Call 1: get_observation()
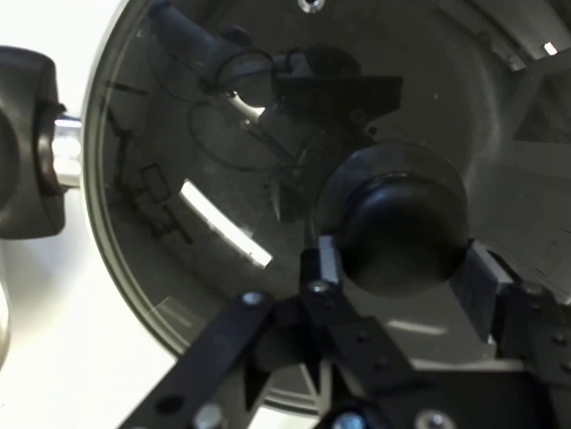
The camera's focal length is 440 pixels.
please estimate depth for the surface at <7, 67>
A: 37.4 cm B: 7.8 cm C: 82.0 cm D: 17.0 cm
D
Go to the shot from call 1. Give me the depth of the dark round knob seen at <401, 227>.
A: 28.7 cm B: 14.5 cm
B
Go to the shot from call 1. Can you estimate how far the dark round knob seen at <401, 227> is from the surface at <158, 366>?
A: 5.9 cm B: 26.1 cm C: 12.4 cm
B
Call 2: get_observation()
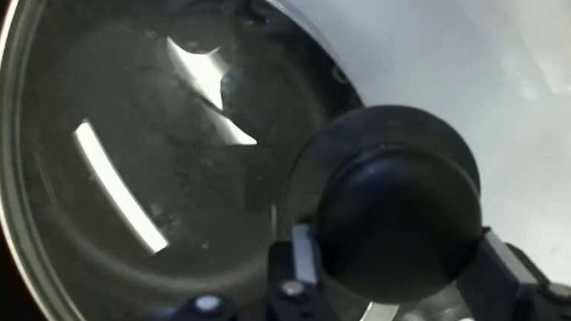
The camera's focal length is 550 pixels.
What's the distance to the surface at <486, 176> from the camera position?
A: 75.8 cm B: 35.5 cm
B
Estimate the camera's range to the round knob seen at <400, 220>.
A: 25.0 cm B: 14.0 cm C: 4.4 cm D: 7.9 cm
B
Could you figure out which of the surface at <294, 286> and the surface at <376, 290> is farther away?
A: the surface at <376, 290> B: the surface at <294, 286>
A
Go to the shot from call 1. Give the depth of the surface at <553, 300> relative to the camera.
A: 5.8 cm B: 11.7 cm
B
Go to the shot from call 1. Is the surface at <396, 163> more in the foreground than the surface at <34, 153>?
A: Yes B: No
A
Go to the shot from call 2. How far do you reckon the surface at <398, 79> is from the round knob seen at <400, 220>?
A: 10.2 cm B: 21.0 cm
B
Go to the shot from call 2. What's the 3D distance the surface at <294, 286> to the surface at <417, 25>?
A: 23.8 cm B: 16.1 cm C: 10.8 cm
A
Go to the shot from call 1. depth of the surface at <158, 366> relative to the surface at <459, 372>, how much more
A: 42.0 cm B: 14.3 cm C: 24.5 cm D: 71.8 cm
C
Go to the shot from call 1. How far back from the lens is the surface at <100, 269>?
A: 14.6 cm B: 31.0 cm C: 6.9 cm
B
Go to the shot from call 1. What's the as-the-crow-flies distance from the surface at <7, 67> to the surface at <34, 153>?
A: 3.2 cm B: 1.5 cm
A
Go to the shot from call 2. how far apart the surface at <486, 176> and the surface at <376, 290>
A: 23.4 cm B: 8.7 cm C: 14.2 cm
A
